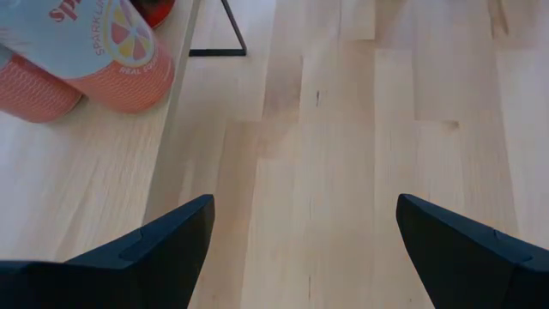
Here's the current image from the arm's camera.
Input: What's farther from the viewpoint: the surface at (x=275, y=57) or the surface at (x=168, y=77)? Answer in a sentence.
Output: My answer is the surface at (x=275, y=57).
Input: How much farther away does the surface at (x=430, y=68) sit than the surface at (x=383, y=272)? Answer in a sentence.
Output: The surface at (x=430, y=68) is farther by 5.4 cm.
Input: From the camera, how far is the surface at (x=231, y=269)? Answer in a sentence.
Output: I'd estimate 31.5 cm.
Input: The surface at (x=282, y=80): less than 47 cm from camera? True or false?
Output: True
